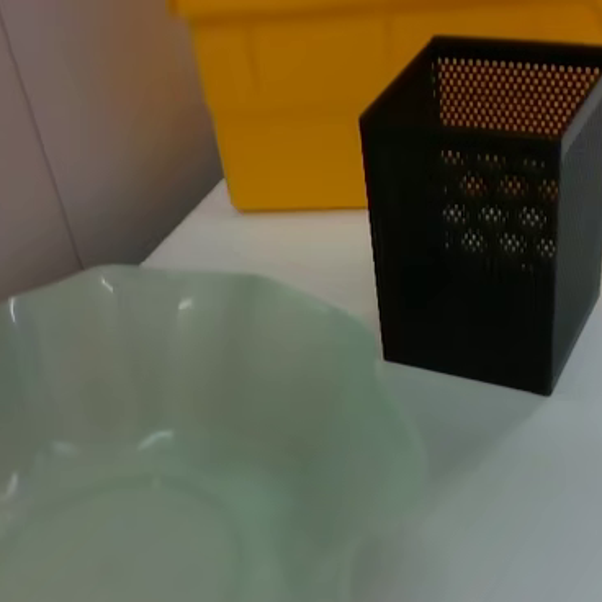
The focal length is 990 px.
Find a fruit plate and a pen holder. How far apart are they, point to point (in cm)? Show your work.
Fruit plate: at (108, 573), depth: about 34.2 cm
Pen holder: at (493, 247), depth: about 35.2 cm
Offset across the image: about 17.5 cm
Depth offset = 35.2 - 34.2 = 1.0 cm
Distance = sqrt(offset across the image^2 + depth offset^2) = sqrt(17.5^2 + 1.0^2) = 17.5 cm
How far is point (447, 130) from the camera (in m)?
0.331
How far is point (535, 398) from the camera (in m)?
0.386
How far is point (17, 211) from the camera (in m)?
0.457
